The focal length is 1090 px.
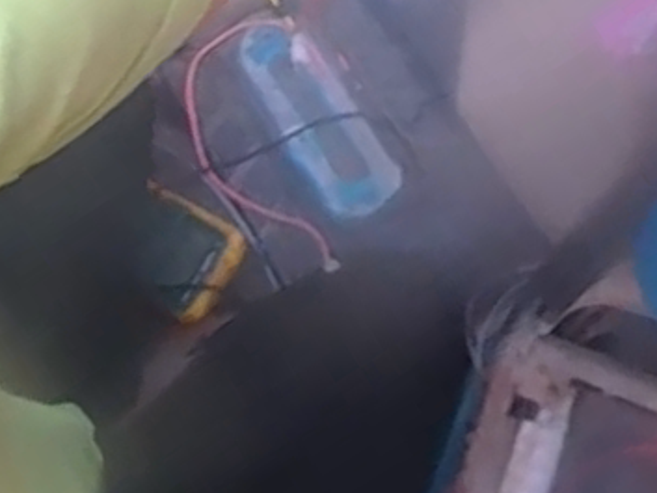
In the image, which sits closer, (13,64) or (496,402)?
(13,64)

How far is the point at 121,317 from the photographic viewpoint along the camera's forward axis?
909 mm

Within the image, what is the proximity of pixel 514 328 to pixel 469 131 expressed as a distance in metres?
0.41

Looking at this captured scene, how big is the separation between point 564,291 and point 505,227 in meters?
0.35

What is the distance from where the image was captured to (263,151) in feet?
3.33

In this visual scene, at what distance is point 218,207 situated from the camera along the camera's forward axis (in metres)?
0.96

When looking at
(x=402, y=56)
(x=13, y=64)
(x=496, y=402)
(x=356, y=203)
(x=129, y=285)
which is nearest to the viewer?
(x=13, y=64)

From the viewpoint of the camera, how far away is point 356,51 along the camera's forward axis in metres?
1.08

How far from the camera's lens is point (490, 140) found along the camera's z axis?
42.54 inches

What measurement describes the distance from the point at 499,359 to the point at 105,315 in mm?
351

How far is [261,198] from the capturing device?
1.00 meters

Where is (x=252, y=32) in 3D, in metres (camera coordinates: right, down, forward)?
(-0.075, -0.211, 1.065)

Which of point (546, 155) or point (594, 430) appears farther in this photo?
point (546, 155)

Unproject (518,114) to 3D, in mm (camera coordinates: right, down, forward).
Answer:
(186, -130, 1078)

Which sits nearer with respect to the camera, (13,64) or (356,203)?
(13,64)

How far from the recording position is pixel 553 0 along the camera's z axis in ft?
3.87

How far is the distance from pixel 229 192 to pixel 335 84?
158 mm

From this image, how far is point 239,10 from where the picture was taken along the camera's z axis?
1070 mm

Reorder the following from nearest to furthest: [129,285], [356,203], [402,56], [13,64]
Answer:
[13,64], [129,285], [356,203], [402,56]

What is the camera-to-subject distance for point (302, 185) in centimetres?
100.4

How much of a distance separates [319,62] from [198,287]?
27.7 cm

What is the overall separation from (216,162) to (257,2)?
7.16 inches

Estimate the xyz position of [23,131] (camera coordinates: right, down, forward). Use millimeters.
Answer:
(-74, -28, 261)
